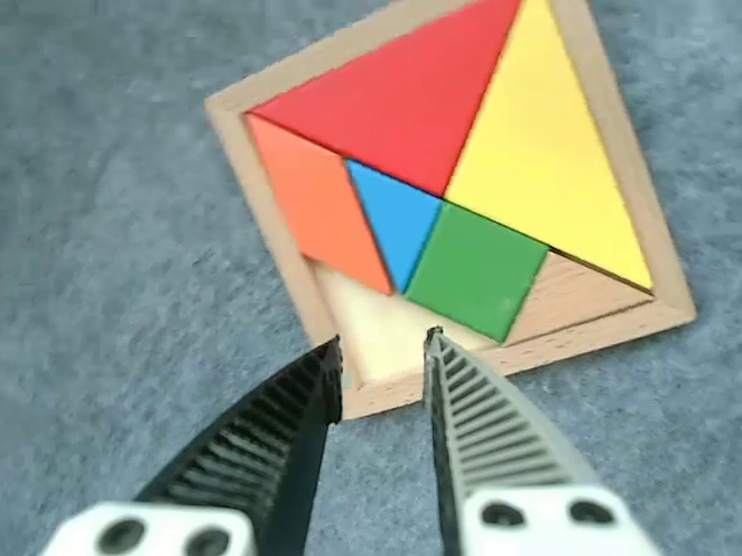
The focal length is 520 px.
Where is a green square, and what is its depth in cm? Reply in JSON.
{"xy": [478, 270], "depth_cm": 16.7}
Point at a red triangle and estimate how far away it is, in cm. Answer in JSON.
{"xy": [400, 94], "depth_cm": 16.2}
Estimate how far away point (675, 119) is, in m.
0.158
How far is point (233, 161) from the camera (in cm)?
17.6
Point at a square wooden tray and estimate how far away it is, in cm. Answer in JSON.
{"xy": [273, 238], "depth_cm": 17.8}
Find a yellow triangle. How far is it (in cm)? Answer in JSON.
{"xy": [545, 152], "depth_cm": 15.7}
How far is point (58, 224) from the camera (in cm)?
20.2
